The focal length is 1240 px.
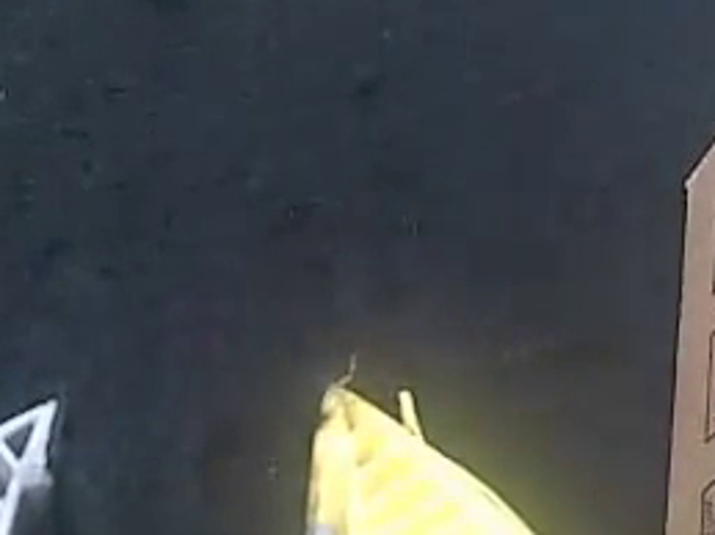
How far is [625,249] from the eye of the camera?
10.72 inches

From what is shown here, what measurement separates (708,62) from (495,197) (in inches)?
2.89

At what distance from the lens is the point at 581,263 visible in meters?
0.27

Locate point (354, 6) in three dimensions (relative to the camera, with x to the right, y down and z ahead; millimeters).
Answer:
(-1, -64, 308)

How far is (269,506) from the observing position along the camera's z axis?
0.22 metres

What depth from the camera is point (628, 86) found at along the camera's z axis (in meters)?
0.30

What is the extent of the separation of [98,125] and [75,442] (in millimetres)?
80

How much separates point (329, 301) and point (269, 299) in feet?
0.04

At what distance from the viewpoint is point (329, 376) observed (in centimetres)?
24.2

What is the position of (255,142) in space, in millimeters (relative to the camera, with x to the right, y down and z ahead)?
(-23, -28, 276)

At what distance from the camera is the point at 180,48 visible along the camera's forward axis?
0.954 ft

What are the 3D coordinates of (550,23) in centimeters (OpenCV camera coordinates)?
(4.7, -6.0, 31.4)

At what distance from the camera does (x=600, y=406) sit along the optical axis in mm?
247

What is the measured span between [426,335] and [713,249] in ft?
0.19

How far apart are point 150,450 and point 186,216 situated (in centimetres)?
5.6

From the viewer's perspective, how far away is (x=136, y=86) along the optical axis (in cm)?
28.1

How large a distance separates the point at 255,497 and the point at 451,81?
0.392 feet

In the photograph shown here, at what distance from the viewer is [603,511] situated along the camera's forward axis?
9.16 inches
